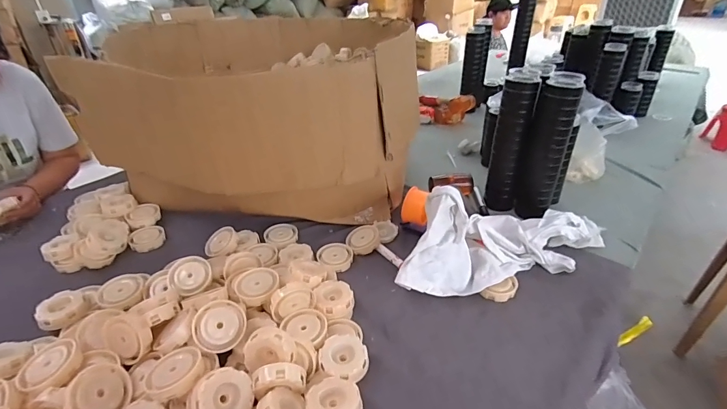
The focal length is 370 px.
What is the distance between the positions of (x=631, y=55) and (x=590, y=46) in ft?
0.407

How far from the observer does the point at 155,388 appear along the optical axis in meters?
0.444

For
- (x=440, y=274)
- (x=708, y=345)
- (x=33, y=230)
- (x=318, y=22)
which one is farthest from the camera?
(x=708, y=345)

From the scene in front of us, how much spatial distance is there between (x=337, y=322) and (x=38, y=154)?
3.124ft

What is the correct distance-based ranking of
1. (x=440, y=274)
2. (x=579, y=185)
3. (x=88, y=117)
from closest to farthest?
(x=440, y=274) → (x=88, y=117) → (x=579, y=185)

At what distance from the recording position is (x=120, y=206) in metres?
0.795

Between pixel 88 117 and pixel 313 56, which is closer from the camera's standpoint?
pixel 88 117

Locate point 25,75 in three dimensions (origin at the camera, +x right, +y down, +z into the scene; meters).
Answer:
(-0.814, -0.310, 0.903)

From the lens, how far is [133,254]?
737 mm

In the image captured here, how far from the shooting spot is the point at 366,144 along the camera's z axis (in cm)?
69.1

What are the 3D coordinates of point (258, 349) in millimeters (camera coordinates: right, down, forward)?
(-135, 187, 483)

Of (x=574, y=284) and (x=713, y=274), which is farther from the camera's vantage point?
(x=713, y=274)

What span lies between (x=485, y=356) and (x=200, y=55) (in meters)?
1.066

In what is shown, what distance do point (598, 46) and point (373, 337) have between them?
4.106ft

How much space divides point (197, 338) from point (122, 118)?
0.436 metres

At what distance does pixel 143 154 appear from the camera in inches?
28.58

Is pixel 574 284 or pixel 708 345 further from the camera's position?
pixel 708 345

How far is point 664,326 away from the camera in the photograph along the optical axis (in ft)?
4.467

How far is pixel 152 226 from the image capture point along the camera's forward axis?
78.4 cm

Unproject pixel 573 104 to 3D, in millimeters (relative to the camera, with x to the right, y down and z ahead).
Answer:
(388, -185, 692)

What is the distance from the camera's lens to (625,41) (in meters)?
1.179

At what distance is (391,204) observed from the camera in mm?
804

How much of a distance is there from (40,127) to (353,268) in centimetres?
89.2
